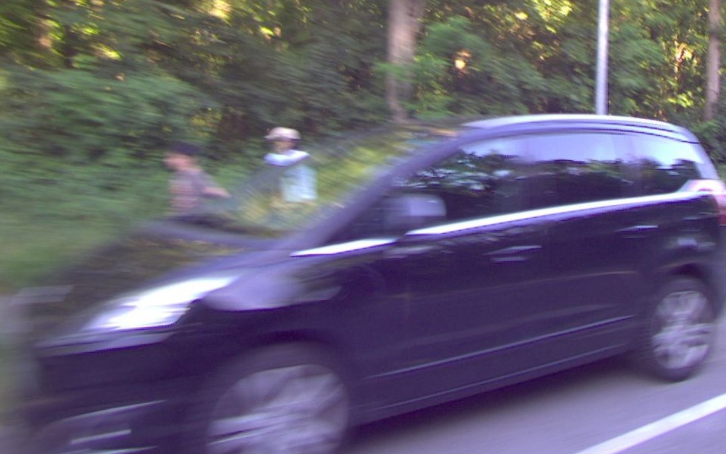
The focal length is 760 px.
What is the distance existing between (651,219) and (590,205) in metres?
0.45

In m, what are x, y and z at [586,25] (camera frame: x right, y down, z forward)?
(4.62, -3.99, 14.88)

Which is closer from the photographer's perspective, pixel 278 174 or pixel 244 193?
pixel 244 193

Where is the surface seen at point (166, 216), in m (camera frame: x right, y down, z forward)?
(-1.10, -0.07, 4.48)

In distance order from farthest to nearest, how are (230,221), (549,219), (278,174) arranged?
1. (278,174)
2. (549,219)
3. (230,221)

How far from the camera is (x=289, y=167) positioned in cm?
491

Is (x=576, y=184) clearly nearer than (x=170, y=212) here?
Yes

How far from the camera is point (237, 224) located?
369 centimetres

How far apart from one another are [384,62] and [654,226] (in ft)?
25.6

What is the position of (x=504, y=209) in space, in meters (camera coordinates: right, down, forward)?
(0.79, -0.09, 4.12)

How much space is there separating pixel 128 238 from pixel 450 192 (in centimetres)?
248

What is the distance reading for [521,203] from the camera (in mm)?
4079

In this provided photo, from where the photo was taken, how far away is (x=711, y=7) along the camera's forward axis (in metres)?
17.9

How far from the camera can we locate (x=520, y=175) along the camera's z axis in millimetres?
4083

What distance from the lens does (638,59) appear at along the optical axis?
16002 millimetres

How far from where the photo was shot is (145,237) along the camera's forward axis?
3.77 m

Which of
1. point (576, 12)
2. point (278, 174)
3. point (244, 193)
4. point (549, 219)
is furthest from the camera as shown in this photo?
point (576, 12)

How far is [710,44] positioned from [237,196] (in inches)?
680

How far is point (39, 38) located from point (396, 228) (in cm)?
3351

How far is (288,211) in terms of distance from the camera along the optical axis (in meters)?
3.98

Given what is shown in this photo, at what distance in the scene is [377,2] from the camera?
553 inches

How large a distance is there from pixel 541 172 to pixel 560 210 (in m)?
0.23

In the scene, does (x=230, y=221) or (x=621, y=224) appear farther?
(x=621, y=224)
